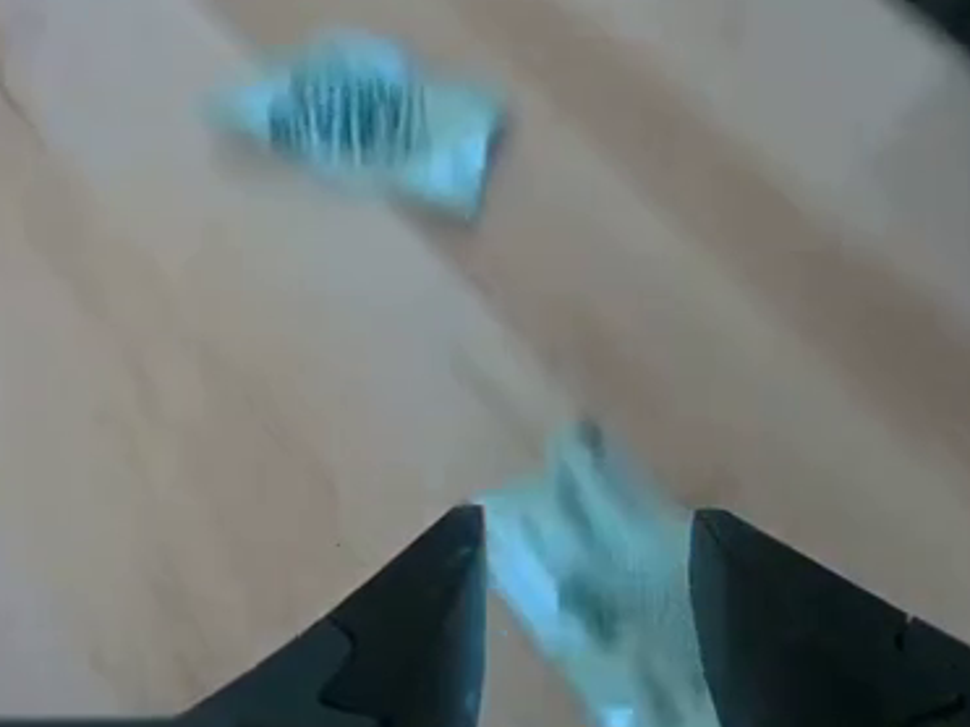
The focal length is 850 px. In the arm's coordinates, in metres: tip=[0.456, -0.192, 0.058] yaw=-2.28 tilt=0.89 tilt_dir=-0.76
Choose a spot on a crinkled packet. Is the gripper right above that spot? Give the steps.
Crinkled packet: pixel (393, 129)
Spot straight below the gripper: (566, 619)
Gap right in the picture ≈ -0.034 m
Gap up in the picture ≈ 0.096 m
Picture right, in the arm's axes = (cos(yaw), sin(yaw)) = (cos(-2.28), sin(-2.28)) = (-0.651, -0.759)
Picture up, in the arm's axes = (-sin(yaw), cos(yaw)) = (0.759, -0.651)
Move = gap right × picture right + gap up × picture up = -0.034 × (-0.651, -0.759) + 0.096 × (0.759, -0.651) = (0.095, -0.037) m
Target = tip + move = (0.456, -0.192) + (0.095, -0.037) = (0.551, -0.229) m
Distance to move = √(0.095² + (-0.037)²) = 0.102 m
Lined up (within 0.02 m)? 0.102 ≥ 0.02, so no
